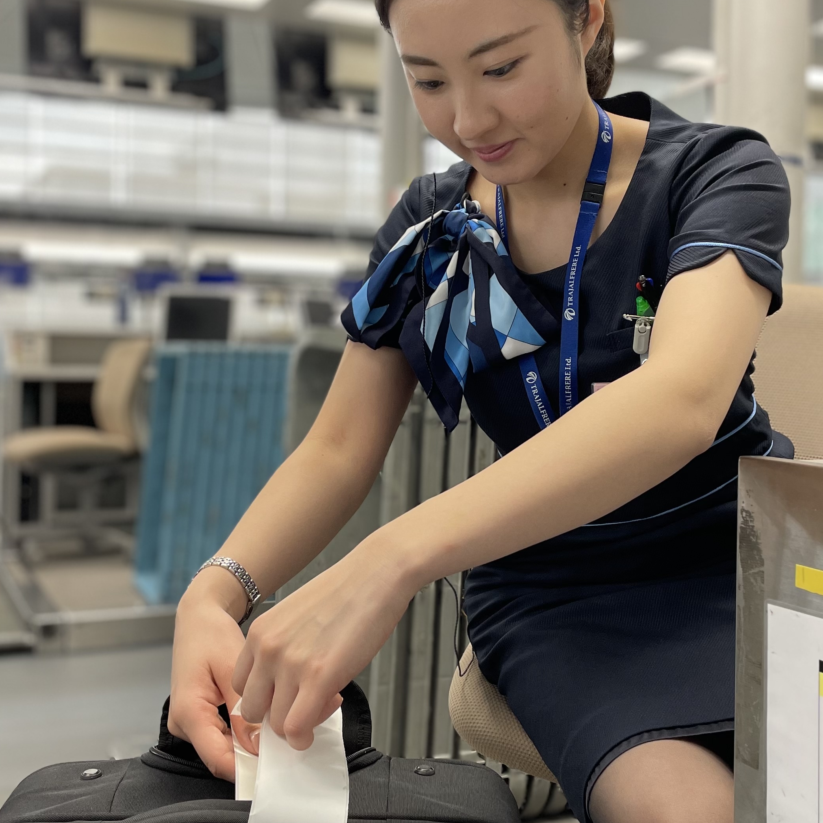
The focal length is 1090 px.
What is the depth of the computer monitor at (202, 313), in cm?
543.4
